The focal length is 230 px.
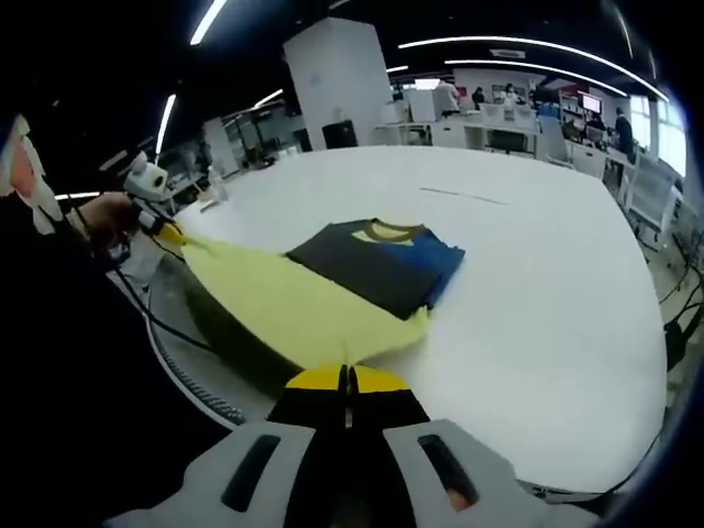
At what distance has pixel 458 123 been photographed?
1.90m

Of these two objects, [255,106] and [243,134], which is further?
[243,134]

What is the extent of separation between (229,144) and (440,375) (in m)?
6.21

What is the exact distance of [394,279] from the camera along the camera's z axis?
36.4 cm

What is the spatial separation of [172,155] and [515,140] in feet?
21.55

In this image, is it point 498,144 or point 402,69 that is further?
point 402,69

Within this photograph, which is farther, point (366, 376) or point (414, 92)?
point (414, 92)

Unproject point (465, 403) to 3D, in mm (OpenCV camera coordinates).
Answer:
(129, 153, 199)

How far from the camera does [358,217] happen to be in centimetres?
59.6

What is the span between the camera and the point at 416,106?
2.11 m

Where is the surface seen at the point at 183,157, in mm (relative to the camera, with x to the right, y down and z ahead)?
(-3859, -2482, 4022)

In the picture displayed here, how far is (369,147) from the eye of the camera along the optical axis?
53.17 inches

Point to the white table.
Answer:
(550, 286)

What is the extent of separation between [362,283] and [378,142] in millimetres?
3225

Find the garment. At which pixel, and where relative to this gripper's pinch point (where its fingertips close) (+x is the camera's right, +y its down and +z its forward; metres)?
(380, 260), offset (0.045, -0.062, 0.288)

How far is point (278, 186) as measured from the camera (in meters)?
1.06

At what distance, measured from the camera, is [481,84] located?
3.92m

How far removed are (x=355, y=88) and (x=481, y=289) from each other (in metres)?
3.29

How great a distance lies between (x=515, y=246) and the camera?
1.218ft
